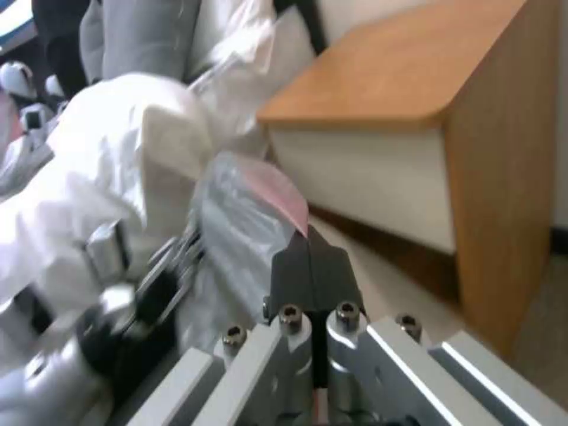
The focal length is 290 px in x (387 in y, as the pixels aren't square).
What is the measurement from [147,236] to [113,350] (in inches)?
10.12

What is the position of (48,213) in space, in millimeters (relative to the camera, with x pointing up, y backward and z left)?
(2, -470, 391)

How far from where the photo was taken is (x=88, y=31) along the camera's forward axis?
3.999ft

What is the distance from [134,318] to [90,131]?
0.961 feet

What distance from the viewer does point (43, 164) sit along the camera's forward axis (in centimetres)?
54.6

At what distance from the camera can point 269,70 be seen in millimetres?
678

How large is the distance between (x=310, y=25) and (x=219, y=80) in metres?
0.310

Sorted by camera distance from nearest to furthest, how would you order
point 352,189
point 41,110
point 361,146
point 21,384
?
point 21,384
point 361,146
point 352,189
point 41,110

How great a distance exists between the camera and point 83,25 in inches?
48.37

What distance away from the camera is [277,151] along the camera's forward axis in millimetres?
608

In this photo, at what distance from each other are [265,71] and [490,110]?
462mm

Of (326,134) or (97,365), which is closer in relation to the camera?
(97,365)

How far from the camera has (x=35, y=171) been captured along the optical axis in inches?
22.25

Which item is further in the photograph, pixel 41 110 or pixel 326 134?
pixel 41 110

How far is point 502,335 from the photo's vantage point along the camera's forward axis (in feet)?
1.682

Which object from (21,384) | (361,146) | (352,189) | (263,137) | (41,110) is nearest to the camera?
(21,384)

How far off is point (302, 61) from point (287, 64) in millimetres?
54

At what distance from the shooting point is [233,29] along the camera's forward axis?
2.256ft

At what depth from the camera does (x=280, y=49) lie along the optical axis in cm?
69.8

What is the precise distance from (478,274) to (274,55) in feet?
1.767

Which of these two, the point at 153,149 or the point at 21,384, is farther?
the point at 153,149

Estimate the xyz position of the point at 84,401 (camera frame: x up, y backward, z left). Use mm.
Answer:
(-142, -289, 203)

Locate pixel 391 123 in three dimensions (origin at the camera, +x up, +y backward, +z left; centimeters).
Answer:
(7.9, -32.7, -12.2)
